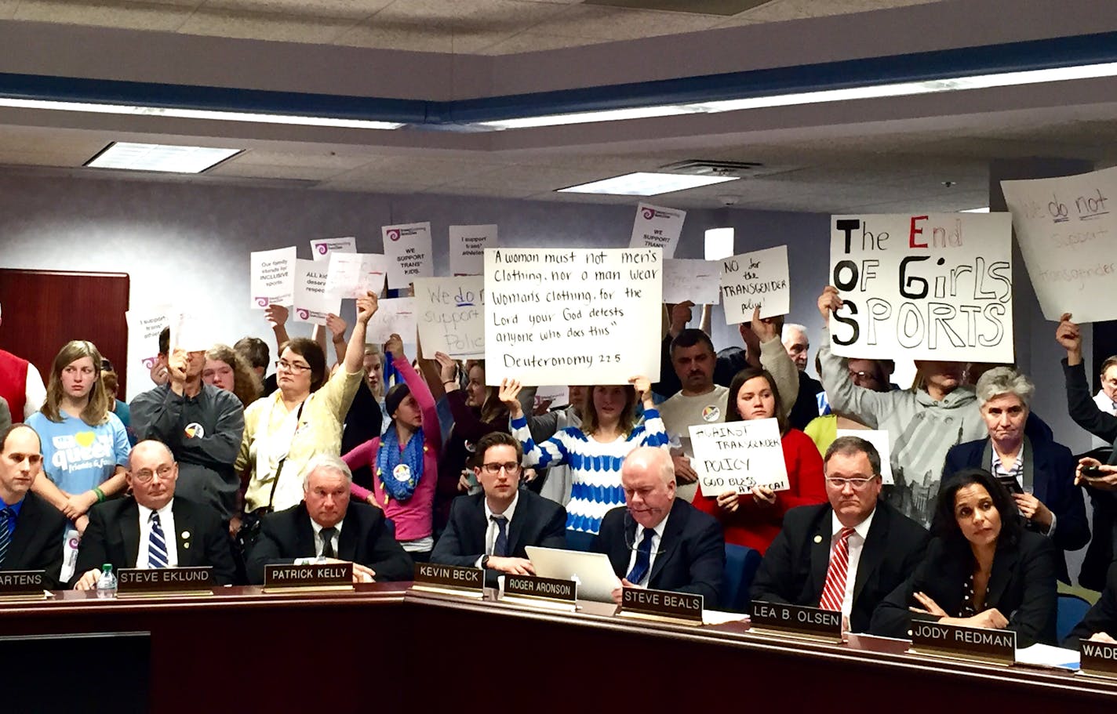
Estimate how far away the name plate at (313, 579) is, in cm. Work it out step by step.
Edge pixels: (264, 579), (352, 576)
Real size ≈ 23.0 cm
Size in pixels = √((352 − 264)² + (579 − 576)²) = 88 px
Focal length ≈ 1320 px
Depth = focal length × real size ÷ size in pixels = 1320 × 23.0 ÷ 88 = 345.0 cm
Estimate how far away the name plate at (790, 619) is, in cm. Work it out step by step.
Edge pixels: (749, 615), (841, 627)
Real size ≈ 20.5 cm
Size in pixels = √((841 − 749)² + (627 − 615)²) = 93 px
Depth = focal length × real size ÷ size in pixels = 1320 × 20.5 ÷ 93 = 291.0 cm
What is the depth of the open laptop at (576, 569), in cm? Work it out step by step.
Edge pixels: (533, 570), (619, 578)
Real size ≈ 22.3 cm
Size in pixels = √((619 − 533)² + (578 − 570)²) = 86 px
Depth = focal length × real size ÷ size in pixels = 1320 × 22.3 ÷ 86 = 342.3 cm
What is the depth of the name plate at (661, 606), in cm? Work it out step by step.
Edge pixels: (621, 600), (703, 610)
Real size ≈ 19.5 cm
Size in pixels = √((703 − 621)² + (610 − 600)²) = 83 px
Depth = focal length × real size ÷ size in pixels = 1320 × 19.5 ÷ 83 = 310.1 cm
